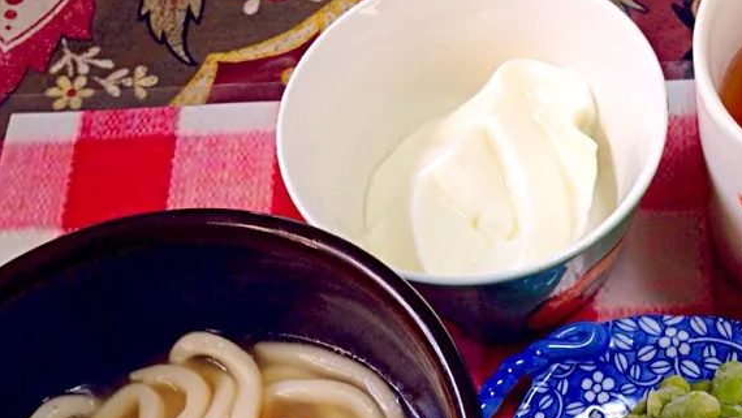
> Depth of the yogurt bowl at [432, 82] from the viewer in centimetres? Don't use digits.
forty-nine centimetres
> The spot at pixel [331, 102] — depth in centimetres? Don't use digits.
forty-seven centimetres
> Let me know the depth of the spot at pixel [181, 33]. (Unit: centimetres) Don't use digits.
fifty-seven centimetres
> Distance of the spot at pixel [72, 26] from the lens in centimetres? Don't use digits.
fifty-eight centimetres
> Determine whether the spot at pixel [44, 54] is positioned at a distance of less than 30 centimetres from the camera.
no
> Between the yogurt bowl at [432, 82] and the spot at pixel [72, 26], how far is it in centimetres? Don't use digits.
seventeen centimetres
